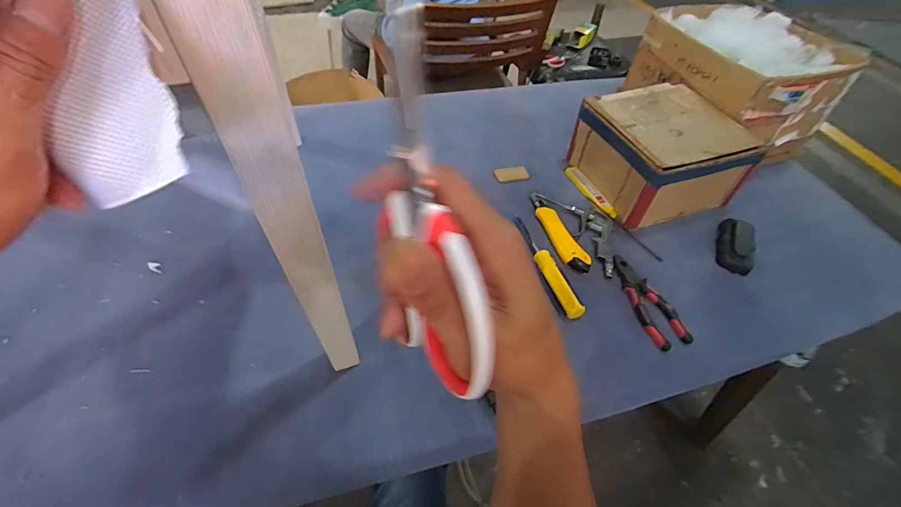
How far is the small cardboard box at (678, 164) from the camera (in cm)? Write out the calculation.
Edges: (566, 157), (763, 156)
True size across the line of sight: about 35.4 cm
Apparent size = sqrt((763 - 566)^2 + (157 - 156)^2) = 197 px
Focal length: about 410 px
Distance from the camera = focal length * true size / apparent size = 410 * 35.4 / 197 = 73.7 cm
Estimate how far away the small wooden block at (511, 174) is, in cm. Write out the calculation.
Edges: (494, 176), (528, 172)
True size across the line of sight: about 6.4 cm
Apparent size = sqrt((528 - 494)^2 + (176 - 172)^2) = 34 px
Distance from the camera = focal length * true size / apparent size = 410 * 6.4 / 34 = 77.2 cm
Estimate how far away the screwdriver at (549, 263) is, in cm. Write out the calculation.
Edges: (515, 218), (578, 319)
True size across the line of sight: about 18.0 cm
Apparent size = sqrt((578 - 515)^2 + (319 - 218)^2) = 119 px
Distance from the camera = focal length * true size / apparent size = 410 * 18.0 / 119 = 62.0 cm
